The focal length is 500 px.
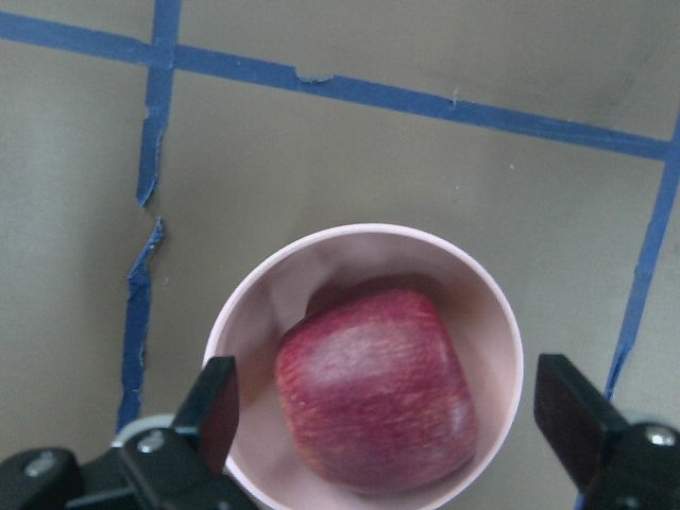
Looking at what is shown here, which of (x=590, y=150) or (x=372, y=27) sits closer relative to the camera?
(x=372, y=27)

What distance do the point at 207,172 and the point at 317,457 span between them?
125mm

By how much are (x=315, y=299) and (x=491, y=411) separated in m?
0.087

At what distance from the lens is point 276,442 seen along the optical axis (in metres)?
0.208

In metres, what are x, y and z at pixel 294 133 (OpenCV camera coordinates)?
(-0.023, -0.052, 0.217)

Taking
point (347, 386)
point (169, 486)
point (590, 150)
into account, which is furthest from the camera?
point (590, 150)

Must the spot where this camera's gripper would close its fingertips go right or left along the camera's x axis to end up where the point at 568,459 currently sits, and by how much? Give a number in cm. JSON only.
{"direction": "right", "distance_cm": 4.3}

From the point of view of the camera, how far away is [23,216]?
208 mm

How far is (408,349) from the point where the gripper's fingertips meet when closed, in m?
0.024

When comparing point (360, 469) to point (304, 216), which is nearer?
point (360, 469)

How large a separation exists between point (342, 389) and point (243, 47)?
14.5cm

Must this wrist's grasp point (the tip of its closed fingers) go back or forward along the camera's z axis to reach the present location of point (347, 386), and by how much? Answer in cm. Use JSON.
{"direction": "forward", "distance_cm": 1.9}

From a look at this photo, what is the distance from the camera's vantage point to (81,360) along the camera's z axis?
0.222 metres

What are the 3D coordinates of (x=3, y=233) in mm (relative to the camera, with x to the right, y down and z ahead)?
(-145, -8, 208)

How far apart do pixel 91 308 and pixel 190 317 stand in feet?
0.139

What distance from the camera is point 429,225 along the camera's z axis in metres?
0.233

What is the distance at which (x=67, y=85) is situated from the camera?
20.1cm

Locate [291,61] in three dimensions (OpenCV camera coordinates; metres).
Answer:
(-0.024, -0.082, 0.212)

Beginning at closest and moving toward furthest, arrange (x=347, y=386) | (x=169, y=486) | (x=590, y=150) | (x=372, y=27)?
(x=169, y=486) < (x=347, y=386) < (x=372, y=27) < (x=590, y=150)

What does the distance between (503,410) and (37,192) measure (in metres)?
0.211

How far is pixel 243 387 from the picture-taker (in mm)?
204

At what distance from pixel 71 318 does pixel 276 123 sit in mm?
124

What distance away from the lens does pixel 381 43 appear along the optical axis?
0.215 meters

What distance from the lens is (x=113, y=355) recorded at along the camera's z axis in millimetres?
223

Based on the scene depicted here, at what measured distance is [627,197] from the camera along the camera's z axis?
9.61 inches

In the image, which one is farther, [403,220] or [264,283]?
[403,220]

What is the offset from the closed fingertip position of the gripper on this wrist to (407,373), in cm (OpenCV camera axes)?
(1.0, 0.5, 2.0)
